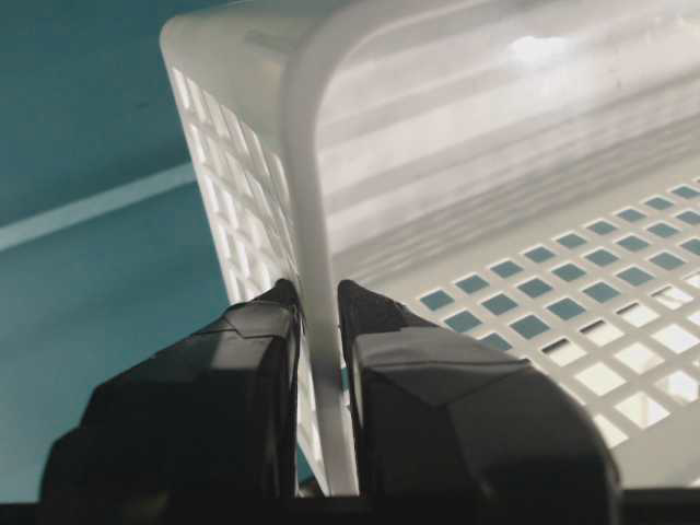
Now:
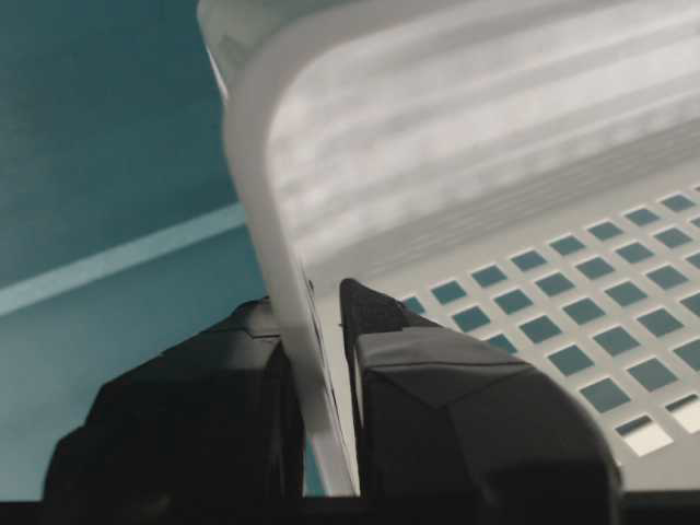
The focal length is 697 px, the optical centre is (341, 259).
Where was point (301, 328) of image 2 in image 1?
moved
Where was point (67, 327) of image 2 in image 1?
out of view
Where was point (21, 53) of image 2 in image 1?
out of view
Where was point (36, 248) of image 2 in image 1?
out of view
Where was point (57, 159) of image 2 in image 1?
out of view
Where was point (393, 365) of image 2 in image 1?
on the gripper
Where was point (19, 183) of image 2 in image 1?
out of view
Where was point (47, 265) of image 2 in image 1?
out of view
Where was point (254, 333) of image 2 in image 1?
on the gripper
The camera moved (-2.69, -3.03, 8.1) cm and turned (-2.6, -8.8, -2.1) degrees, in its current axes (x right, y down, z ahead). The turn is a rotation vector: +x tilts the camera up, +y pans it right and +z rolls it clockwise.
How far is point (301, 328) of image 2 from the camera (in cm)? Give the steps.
Same point in image 1: it moved, so can't triangulate
Depth by eye ≈ 10.8 cm
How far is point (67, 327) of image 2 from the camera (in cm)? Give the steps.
Same point in image 1: out of view, so can't triangulate
Depth by eye ≈ 36.2 cm
